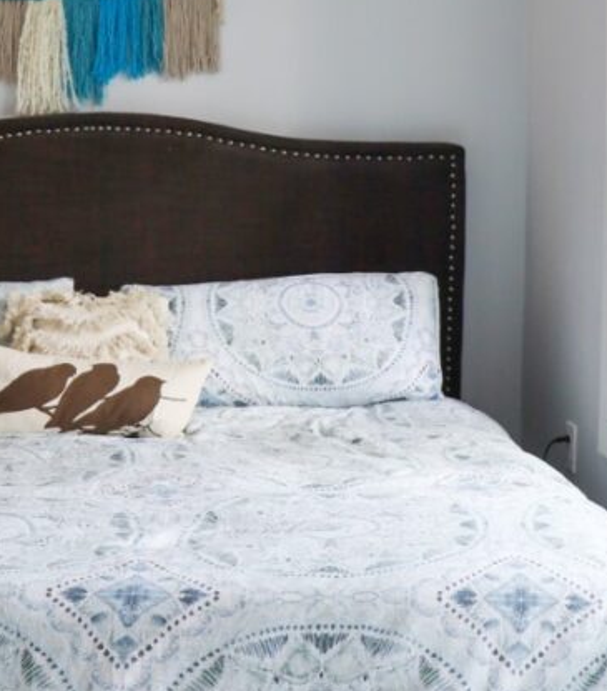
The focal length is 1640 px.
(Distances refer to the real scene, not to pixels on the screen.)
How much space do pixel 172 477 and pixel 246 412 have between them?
2.77 ft

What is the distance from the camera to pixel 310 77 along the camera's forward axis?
4.52m

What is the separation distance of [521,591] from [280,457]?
1010mm

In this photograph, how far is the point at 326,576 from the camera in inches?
92.4

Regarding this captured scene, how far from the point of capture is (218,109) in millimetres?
4500

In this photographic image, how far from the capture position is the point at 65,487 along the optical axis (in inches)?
115

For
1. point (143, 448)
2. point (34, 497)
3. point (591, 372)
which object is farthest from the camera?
point (591, 372)

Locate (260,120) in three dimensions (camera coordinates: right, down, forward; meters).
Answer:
(-0.12, -0.60, 4.51)

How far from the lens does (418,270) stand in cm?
449

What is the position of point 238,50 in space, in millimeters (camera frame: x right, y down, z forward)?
(-179, -789, 4495)

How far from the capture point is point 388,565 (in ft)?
7.86

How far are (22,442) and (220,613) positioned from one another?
3.87ft

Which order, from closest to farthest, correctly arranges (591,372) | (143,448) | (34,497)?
1. (34,497)
2. (143,448)
3. (591,372)

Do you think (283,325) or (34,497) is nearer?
(34,497)

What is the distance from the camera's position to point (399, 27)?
454 cm

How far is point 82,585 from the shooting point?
2280mm

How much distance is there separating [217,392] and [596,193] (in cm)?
99

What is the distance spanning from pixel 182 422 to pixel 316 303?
0.67 m

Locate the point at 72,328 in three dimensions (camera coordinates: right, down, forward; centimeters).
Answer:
(-54, -4, 380)

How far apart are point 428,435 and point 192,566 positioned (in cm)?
125

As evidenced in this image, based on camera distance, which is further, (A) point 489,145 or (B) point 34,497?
(A) point 489,145

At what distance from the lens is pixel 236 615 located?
7.41ft
